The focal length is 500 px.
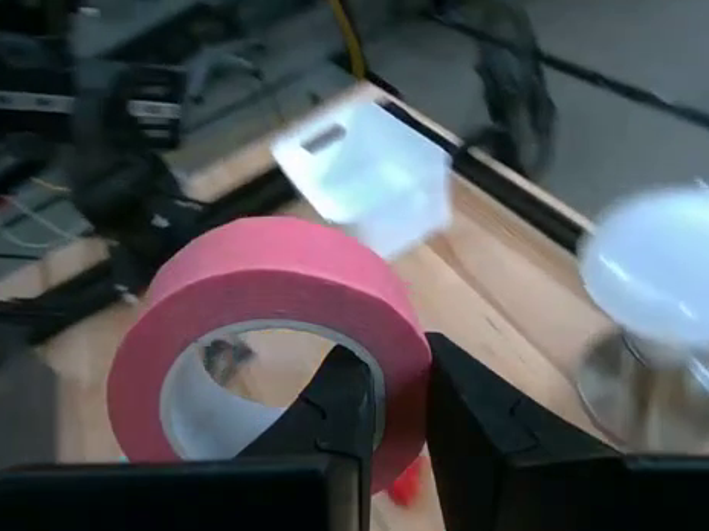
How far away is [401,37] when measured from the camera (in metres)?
2.757

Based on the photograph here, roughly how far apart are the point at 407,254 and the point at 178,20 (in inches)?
28.44

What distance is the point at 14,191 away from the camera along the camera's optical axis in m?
0.878

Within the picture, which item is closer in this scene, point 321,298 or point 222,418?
point 321,298

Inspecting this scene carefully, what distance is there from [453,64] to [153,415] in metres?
2.552

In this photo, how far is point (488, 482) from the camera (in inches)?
2.56

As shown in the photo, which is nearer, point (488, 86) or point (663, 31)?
point (488, 86)

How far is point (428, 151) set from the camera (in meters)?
0.506

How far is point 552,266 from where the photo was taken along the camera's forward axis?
0.464m

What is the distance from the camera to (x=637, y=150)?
171.5cm

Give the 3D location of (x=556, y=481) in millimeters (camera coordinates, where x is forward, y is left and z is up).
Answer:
(48, -20, -21)

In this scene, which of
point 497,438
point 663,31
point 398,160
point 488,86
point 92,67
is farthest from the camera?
point 663,31

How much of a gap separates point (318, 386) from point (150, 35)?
1015 millimetres

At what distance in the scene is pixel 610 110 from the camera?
6.227 feet

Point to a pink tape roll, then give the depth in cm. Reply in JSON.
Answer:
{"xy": [269, 322], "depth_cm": 8.7}

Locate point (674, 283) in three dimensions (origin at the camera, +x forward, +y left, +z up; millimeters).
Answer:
(234, -153, -8)

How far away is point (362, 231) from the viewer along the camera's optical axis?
19.13 inches

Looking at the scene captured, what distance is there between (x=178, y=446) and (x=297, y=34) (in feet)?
11.404
